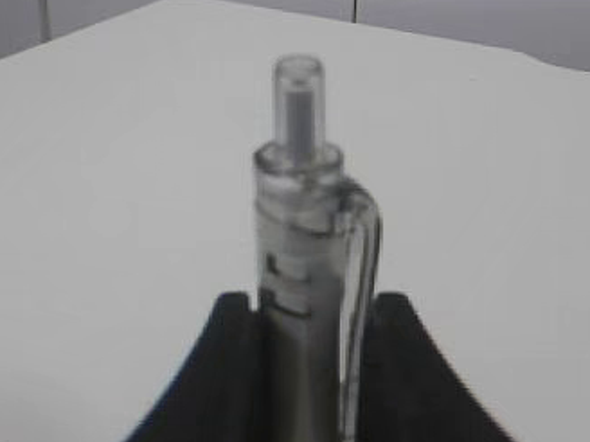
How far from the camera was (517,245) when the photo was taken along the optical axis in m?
0.529

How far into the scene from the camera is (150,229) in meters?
0.545

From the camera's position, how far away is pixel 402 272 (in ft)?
1.650

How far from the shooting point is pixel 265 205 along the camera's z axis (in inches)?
4.20

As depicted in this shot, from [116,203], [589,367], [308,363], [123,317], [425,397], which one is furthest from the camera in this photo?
[116,203]

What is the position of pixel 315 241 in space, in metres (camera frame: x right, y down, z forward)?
(0.002, 0.002, 0.105)

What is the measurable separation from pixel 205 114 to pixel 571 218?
299 mm

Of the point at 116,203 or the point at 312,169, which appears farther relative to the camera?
the point at 116,203

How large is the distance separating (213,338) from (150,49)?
30.56 inches

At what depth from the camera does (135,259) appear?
0.516m

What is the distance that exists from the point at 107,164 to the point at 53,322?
0.185 m

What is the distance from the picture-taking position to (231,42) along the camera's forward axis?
2.844 feet

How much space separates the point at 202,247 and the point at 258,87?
10.43 inches

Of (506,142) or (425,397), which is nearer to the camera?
(425,397)

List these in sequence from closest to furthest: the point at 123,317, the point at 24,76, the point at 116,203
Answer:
the point at 123,317 < the point at 116,203 < the point at 24,76

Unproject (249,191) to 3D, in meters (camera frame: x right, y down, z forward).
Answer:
(-0.031, -0.020, 0.589)

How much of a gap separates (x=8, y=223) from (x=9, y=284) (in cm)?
6.9

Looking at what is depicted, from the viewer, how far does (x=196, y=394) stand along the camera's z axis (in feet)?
0.299

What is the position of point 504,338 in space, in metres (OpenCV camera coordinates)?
(0.105, 0.059, 0.450)

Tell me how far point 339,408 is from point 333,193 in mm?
31

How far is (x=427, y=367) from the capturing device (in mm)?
95

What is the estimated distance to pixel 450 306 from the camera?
0.475 meters

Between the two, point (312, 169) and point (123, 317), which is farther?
point (123, 317)
